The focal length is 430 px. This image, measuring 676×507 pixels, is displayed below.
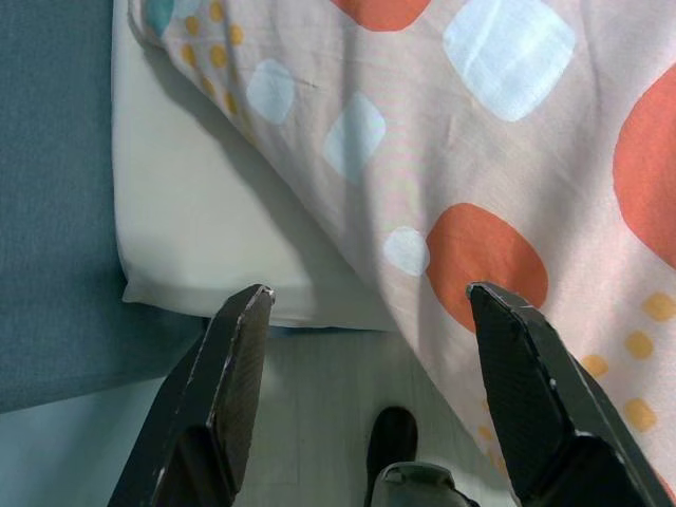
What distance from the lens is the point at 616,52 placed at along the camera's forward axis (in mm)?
165

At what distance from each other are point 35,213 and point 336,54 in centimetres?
25.0

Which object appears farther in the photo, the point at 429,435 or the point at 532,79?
the point at 429,435

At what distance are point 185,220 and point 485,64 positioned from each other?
285 mm

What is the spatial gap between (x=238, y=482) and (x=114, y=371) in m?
0.384

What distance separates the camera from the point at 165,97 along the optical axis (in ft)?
1.307

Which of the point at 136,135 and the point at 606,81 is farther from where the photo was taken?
the point at 136,135

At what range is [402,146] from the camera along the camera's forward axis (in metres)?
0.205

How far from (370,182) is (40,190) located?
0.260m

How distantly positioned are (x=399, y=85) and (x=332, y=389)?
60.5 cm

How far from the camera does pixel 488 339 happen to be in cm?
10.4

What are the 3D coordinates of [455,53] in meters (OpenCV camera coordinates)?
(0.053, -0.087, 0.194)

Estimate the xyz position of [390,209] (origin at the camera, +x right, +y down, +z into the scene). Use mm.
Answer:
(25, -18, 212)

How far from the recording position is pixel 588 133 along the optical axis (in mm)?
163

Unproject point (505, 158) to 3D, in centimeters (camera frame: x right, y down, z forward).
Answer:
(6.9, -3.7, 17.8)

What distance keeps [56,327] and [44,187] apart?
0.356 feet

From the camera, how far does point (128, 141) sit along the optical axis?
0.400m

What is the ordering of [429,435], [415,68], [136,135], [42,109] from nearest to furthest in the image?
[415,68], [42,109], [136,135], [429,435]

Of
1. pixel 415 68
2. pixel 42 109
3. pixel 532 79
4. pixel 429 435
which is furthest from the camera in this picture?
pixel 429 435

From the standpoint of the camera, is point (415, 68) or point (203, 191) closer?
point (415, 68)

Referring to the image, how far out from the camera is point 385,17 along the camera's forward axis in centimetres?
21.1

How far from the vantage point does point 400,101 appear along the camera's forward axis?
20.5 cm

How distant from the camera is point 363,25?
0.711 feet
